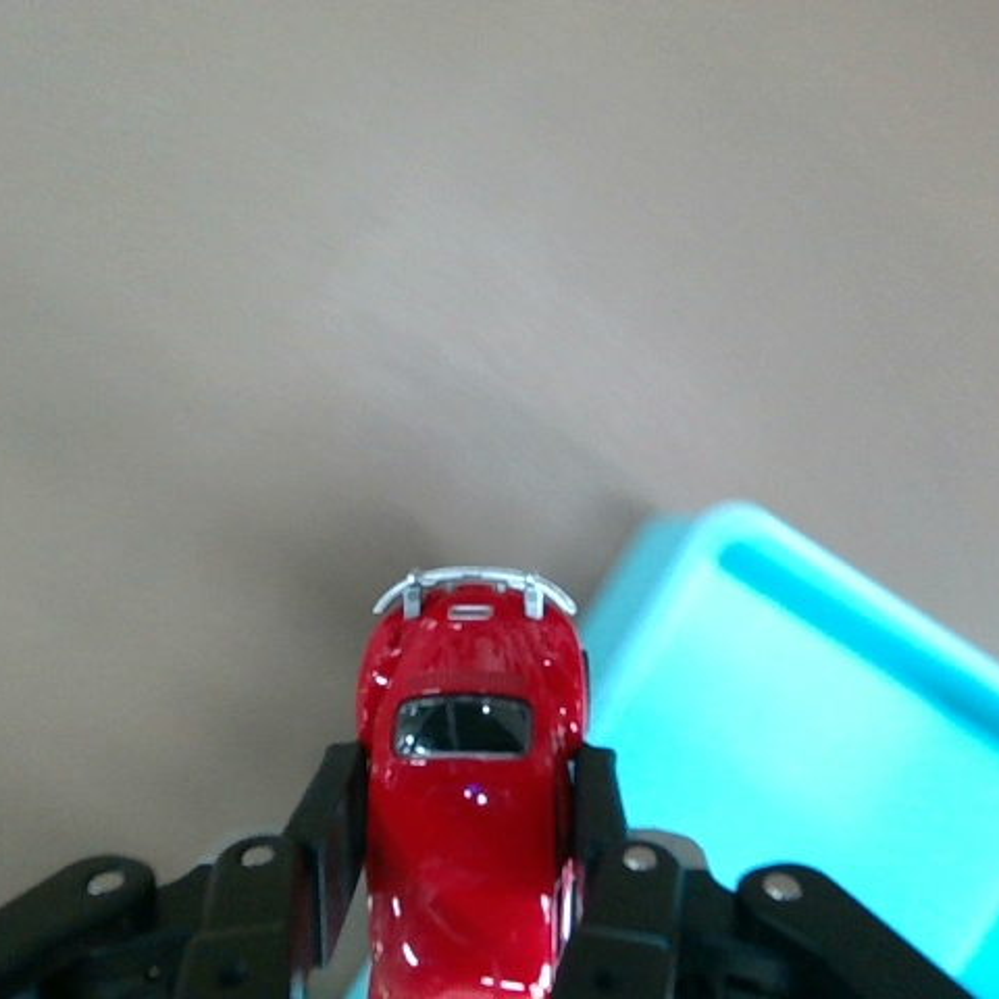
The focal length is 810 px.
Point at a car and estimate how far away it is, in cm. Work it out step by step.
Position in the image: (471, 800)
Opposite edges: (367, 784), (571, 784)
Apparent span = 571 - 367 = 204 px
Real span ≈ 3.5 cm
Depth = focal length × real span / apparent span = 810 × 3.5 / 204 = 13.9 cm
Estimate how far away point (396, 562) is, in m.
0.316
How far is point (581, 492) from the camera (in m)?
0.320
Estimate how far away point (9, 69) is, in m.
0.294
